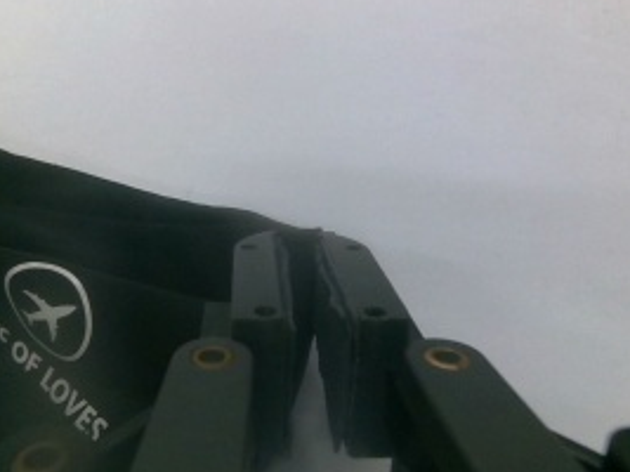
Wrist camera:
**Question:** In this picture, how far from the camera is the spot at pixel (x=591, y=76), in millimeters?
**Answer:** Around 192 millimeters.

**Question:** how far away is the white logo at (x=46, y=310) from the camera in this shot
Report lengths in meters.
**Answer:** Around 0.108 meters.

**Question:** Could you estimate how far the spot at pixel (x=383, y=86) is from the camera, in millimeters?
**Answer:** Around 185 millimeters.

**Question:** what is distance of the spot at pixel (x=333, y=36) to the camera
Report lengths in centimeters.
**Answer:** Around 20.3 centimeters.

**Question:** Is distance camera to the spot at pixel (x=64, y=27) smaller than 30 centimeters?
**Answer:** Yes.

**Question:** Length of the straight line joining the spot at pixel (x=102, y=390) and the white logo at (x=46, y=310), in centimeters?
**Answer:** Around 2.5 centimeters.

